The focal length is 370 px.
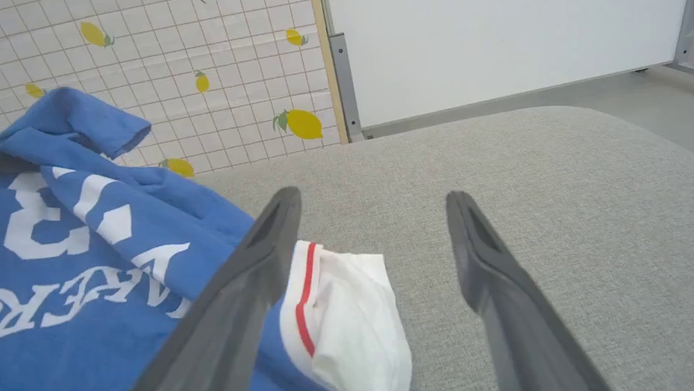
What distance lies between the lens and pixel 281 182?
369 mm

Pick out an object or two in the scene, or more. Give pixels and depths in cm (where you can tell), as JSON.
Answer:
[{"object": "lemon-patterned tile wall", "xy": [143, 25], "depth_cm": 69.4}, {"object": "grey cushion", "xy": [629, 234], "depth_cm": 24.1}, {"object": "garment", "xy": [69, 286]}]

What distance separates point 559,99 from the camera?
1.058 m

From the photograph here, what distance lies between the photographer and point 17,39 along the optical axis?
0.679 meters

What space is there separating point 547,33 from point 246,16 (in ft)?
2.595

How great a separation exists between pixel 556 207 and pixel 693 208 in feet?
0.316

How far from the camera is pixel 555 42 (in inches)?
37.90

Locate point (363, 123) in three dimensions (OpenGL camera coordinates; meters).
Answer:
(0.048, 0.204, -1.033)

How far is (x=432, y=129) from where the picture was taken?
1.396 ft

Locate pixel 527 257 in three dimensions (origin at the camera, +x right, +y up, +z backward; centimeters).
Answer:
(11.7, -4.0, -23.6)

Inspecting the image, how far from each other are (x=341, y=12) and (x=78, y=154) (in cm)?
76.1

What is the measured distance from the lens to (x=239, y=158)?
2.839ft

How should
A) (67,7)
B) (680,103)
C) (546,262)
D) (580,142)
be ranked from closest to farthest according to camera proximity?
(546,262)
(580,142)
(67,7)
(680,103)

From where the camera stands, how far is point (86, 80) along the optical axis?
2.416ft

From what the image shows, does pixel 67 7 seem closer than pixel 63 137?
No

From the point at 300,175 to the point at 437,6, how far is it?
2.400 ft

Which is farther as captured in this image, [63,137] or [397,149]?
[397,149]

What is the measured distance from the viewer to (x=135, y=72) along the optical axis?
741 millimetres
